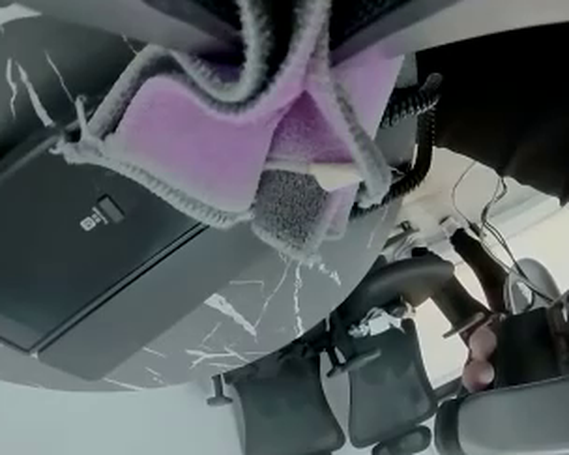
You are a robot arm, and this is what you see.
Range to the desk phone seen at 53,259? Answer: Roughly 9.7 centimeters
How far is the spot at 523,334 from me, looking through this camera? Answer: Roughly 12.4 centimeters
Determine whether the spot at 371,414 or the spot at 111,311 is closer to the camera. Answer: The spot at 111,311
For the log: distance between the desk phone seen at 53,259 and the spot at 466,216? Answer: Roughly 217.9 centimeters
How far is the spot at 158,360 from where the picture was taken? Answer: Roughly 40.0 centimeters
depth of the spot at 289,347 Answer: Roughly 125.4 centimeters
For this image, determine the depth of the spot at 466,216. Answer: Roughly 178.3 centimeters
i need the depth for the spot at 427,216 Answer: Roughly 163.9 centimeters
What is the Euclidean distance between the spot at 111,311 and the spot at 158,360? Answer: Roughly 33.8 centimeters
